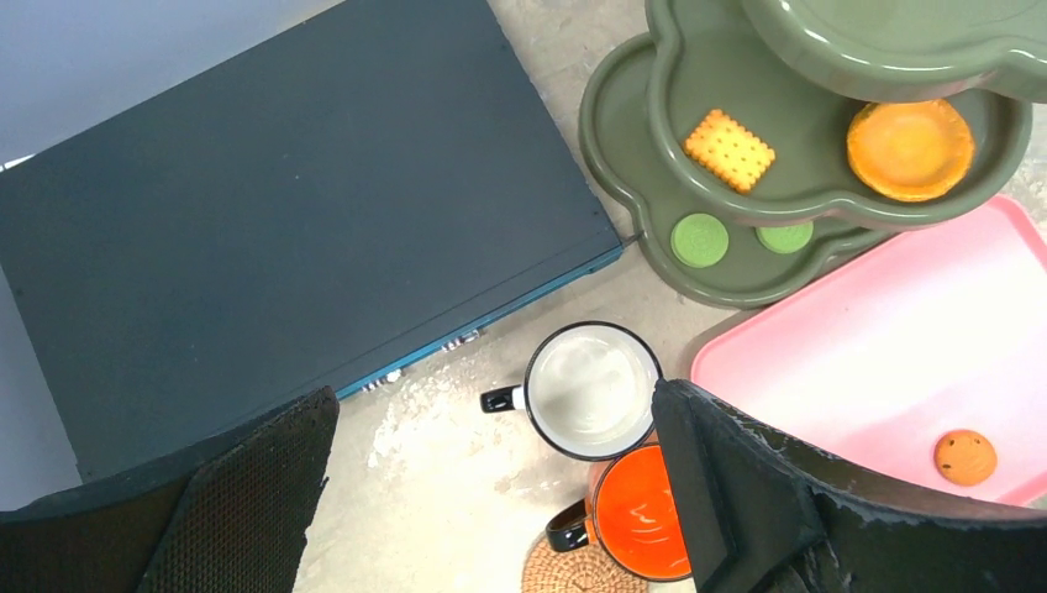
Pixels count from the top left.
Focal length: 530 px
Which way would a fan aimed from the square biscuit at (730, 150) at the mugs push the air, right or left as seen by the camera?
Left.
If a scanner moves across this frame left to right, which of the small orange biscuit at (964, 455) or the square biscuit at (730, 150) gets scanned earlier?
The square biscuit.
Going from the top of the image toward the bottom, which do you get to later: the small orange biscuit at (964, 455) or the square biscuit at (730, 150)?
The small orange biscuit.
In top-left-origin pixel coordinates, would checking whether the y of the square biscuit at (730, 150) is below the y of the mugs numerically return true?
Yes.
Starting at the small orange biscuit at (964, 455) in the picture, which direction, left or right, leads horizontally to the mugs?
Left.
